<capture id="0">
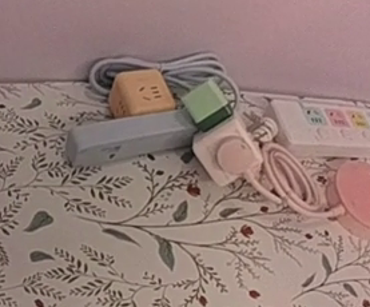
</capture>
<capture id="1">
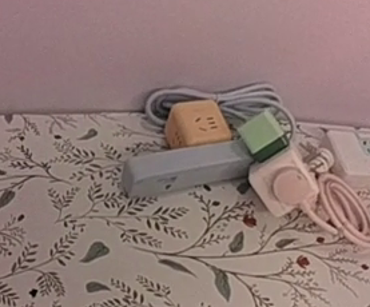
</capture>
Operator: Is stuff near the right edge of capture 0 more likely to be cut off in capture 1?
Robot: yes
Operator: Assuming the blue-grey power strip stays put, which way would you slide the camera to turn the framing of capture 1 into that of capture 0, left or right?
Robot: right
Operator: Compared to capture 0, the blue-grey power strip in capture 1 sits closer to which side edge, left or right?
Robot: right
